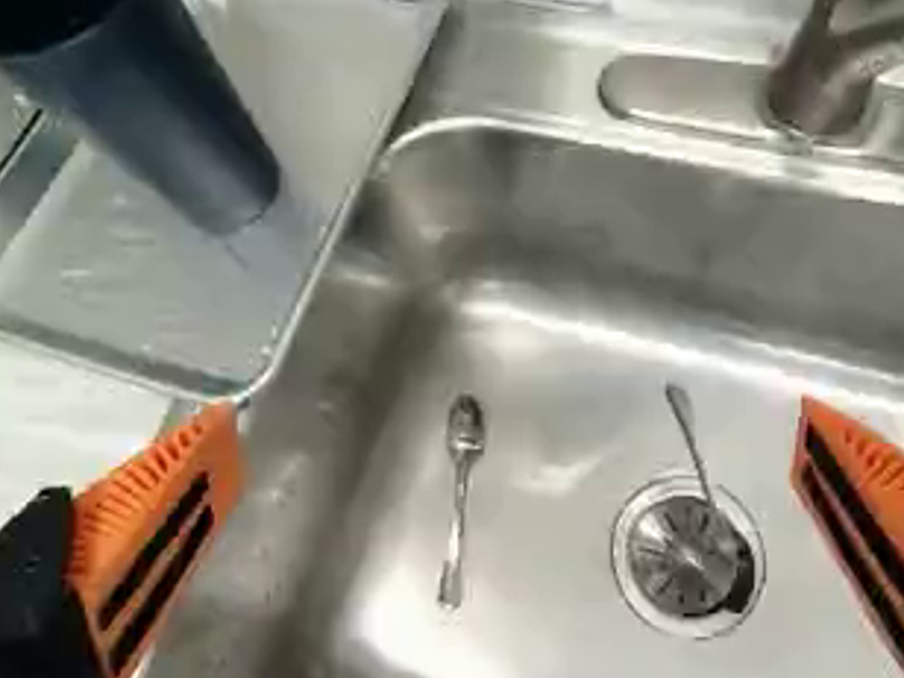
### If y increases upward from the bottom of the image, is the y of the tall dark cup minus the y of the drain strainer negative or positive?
positive

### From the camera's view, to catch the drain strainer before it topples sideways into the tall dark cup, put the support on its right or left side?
left

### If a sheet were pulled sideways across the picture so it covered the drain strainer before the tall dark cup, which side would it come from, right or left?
right

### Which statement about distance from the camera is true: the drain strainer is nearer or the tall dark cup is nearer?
the tall dark cup is nearer

